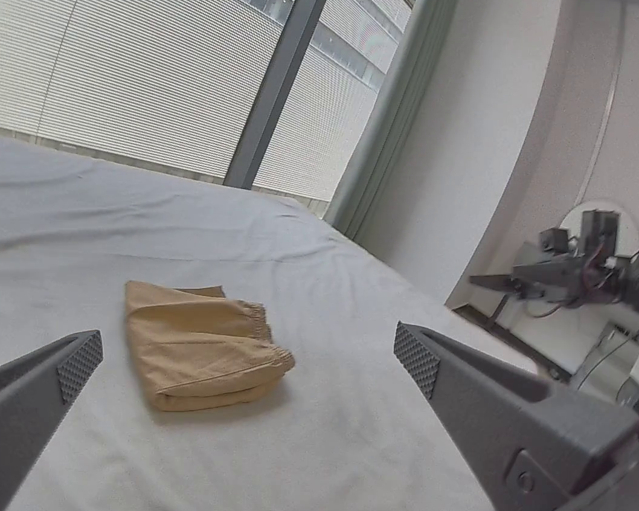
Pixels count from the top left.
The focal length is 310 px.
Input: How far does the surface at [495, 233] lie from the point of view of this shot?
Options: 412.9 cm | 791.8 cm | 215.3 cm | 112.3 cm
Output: 215.3 cm
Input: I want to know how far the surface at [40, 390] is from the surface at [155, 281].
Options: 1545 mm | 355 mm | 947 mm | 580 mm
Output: 580 mm
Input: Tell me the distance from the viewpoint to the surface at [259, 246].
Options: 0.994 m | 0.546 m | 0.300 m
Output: 0.994 m
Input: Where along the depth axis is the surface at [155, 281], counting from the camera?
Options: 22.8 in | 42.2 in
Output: 22.8 in
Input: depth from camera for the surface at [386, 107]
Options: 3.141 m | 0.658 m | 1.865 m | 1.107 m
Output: 1.865 m
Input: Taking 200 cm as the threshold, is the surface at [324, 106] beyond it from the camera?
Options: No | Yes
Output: No
